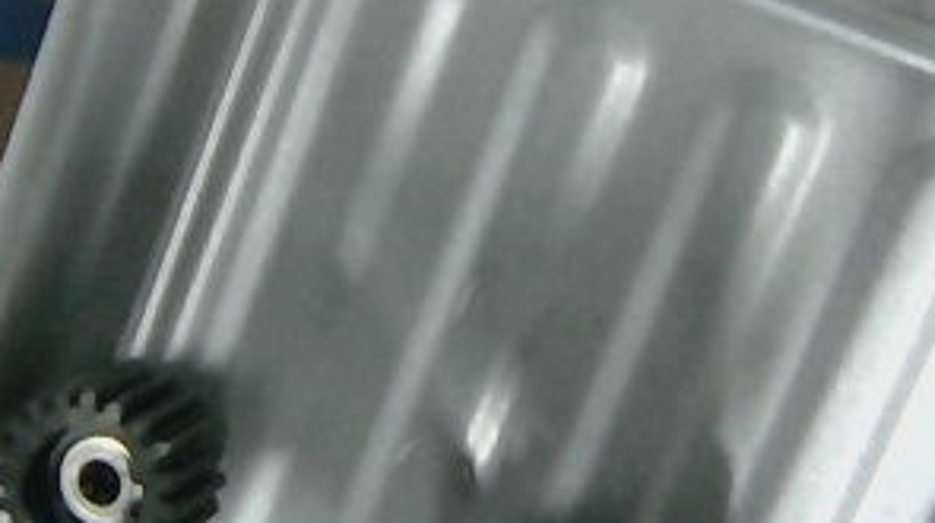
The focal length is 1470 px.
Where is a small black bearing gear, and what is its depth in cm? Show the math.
Position in the image: (109, 477)
Endpoints: (5, 514), (221, 442)
Apparent span = sqrt((221 - 5)^2 + (514 - 442)^2) = 228 px
Actual span ≈ 2.2 cm
Depth = focal length * actual span / apparent span = 1470 * 2.2 / 228 = 14.2 cm
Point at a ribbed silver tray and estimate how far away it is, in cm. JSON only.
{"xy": [622, 144], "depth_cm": 15.5}
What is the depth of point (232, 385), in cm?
15.9
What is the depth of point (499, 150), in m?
0.155
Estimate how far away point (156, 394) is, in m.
0.152
